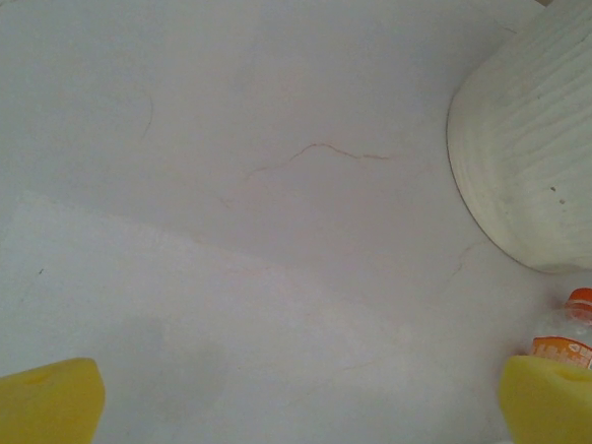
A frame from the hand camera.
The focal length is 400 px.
**Question:** For this image, determine the depth of the orange-capped bottle @ (577, 330).
a: 20.6 cm b: 30.6 cm
**Answer:** b

**Question:** For this image, determine the depth of the point at (234, 91).
a: 79.5 cm b: 18.1 cm c: 48.6 cm d: 29.6 cm
**Answer:** d

**Question:** For this image, determine the depth of the point at (369, 137).
a: 33.1 cm b: 22.1 cm c: 49.4 cm
**Answer:** a

**Question:** For this image, determine the depth of the point at (125, 389).
a: 10.6 cm b: 22.2 cm
**Answer:** b

**Question:** For this image, determine the depth of the point at (397, 39).
a: 37.2 cm b: 56.1 cm
**Answer:** a

**Question:** For this image, determine the depth of the point at (374, 142).
a: 65.4 cm b: 33.2 cm c: 128.9 cm d: 254.3 cm
**Answer:** b

**Question:** How far is the point at (334, 326) from me, looking through this camera?
a: 53.9 cm b: 27.7 cm
**Answer:** b

